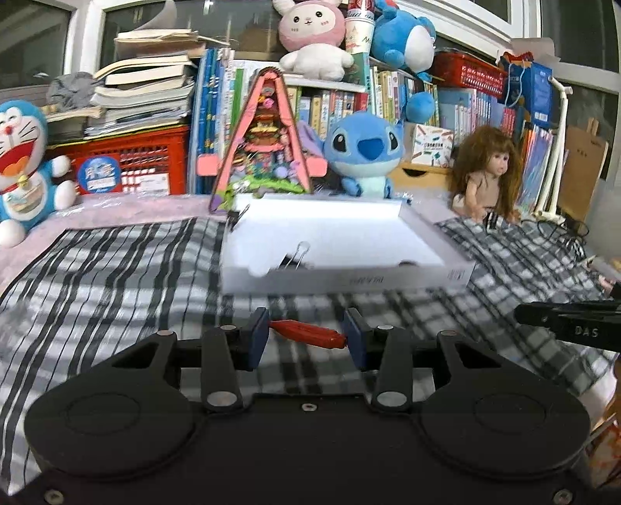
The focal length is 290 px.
How far into the scene is the point at (185, 218), counting from the camera (meters)? Round it.
0.42

How far does the camera sit from the point at (344, 93) (meters)? Round it.
0.55

depth from camera for the point at (96, 331)
Measure in meters. Round it.
0.20

If I drew a straight line from the point at (96, 331) to the point at (315, 119), how long would it be (meters)? Round it.
0.55

Which sits in front relative to the camera, the point at (315, 119) or the point at (467, 294)?
point at (467, 294)

